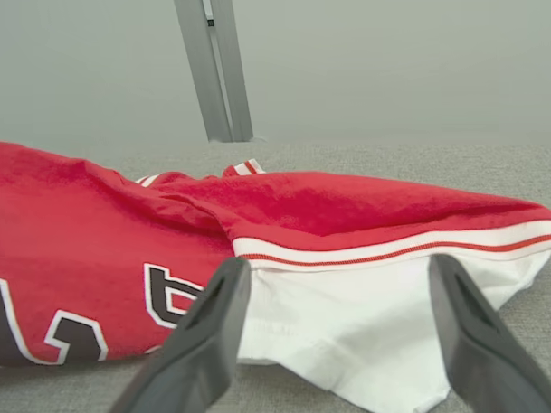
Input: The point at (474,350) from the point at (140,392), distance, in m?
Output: 0.058 meters
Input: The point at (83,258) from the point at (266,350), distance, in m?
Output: 0.106 meters
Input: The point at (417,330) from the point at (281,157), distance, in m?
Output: 0.228 meters
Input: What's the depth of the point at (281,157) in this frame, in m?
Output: 0.383 meters
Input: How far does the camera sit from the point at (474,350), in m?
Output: 0.076 meters
